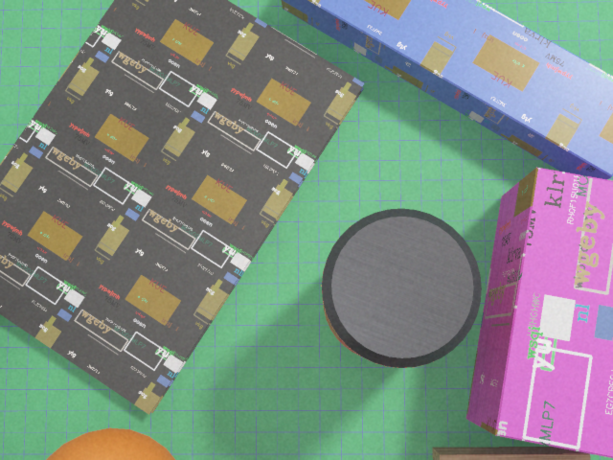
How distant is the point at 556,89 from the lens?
1.413 feet

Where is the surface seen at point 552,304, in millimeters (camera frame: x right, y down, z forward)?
(112, 34, 372)

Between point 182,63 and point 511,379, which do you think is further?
point 182,63

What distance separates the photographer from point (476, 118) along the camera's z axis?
1.506ft

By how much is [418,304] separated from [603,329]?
99mm

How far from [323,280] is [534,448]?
179 millimetres

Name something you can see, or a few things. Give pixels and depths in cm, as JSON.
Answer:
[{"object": "can", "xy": [400, 288], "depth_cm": 33.3}]

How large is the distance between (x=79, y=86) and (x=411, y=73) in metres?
0.19

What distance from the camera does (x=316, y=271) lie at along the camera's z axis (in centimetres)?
45.7

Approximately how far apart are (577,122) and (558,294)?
4.16 inches

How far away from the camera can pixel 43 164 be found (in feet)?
1.51

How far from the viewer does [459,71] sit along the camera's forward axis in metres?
0.43

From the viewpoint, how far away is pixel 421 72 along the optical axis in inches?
17.42

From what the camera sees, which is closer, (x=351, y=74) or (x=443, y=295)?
(x=443, y=295)

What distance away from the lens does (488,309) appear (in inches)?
17.22

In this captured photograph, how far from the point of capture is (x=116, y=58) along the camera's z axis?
46.6 cm

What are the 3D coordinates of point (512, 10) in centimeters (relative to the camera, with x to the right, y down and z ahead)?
(12.0, -12.8, 47.4)
